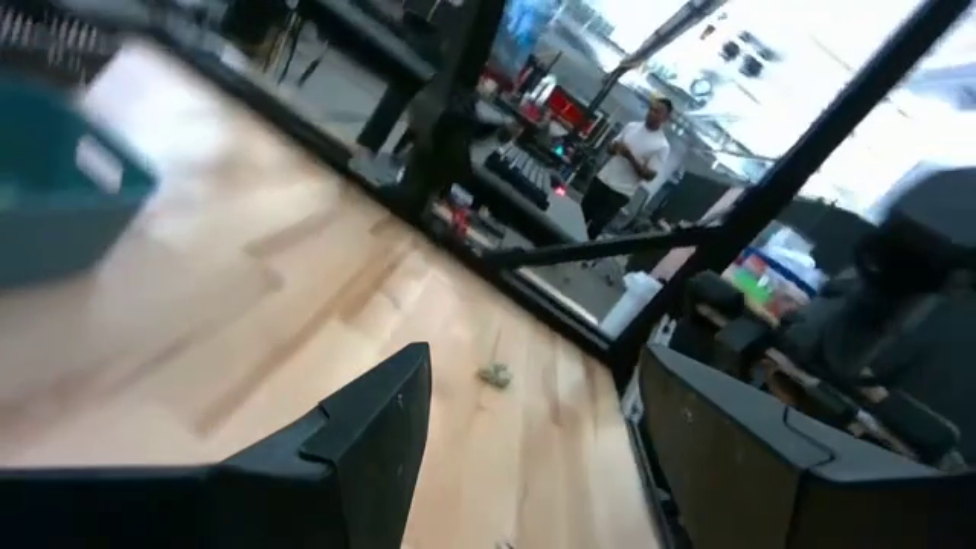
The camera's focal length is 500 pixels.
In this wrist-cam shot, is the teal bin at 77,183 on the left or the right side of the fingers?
Left, judging by the image.
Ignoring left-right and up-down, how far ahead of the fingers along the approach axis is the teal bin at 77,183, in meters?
Looks like 0.178 m.
